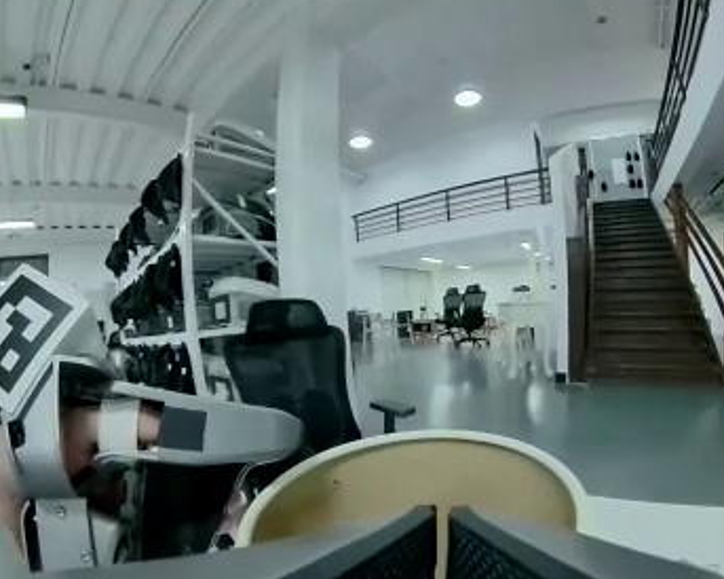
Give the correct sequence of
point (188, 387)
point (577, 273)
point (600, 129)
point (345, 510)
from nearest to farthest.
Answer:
point (345, 510)
point (188, 387)
point (577, 273)
point (600, 129)

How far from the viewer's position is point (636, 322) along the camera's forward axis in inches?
89.75

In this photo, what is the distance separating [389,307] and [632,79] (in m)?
5.577

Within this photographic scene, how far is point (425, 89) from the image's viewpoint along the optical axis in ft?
15.561

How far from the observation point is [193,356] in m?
1.312

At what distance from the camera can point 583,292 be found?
7.340 feet

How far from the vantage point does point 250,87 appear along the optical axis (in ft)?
6.878

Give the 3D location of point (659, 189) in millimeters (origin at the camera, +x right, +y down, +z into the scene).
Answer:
(4024, -1664, 3279)

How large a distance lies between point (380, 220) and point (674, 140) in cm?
530.8

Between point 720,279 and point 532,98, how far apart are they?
4.357 meters

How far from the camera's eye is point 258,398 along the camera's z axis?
1.242m

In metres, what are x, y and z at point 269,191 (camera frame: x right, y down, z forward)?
(-0.521, -0.545, 1.826)

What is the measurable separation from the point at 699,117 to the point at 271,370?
143.87 inches

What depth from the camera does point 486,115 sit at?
5.292 meters

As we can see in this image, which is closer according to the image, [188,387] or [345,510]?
[345,510]

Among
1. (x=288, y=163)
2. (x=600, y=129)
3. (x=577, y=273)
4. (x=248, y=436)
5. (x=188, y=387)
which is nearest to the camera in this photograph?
(x=248, y=436)

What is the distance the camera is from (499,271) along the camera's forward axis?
17.553 feet

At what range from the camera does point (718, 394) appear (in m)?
1.266

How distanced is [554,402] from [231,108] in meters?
3.201

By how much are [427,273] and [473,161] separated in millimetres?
2324

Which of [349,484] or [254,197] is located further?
[254,197]

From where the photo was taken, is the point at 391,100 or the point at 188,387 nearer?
the point at 188,387

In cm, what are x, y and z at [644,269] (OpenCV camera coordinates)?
(310.2, -37.1, 272.0)
